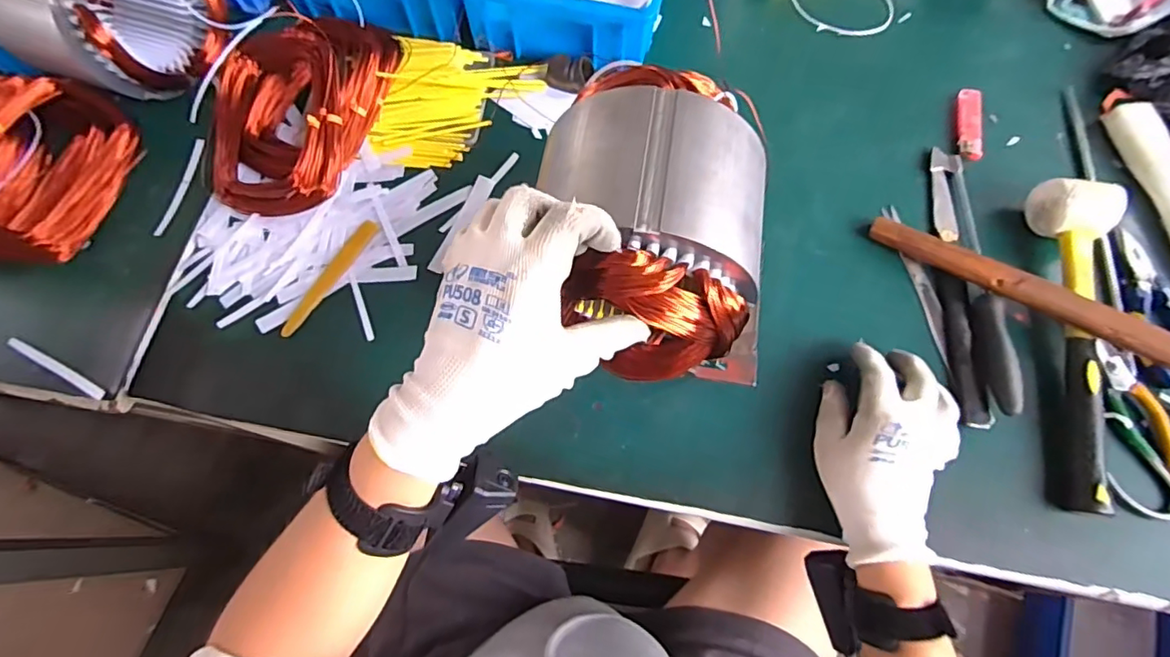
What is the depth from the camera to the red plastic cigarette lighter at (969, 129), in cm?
54.7
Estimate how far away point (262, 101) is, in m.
0.514
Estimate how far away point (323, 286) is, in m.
0.506
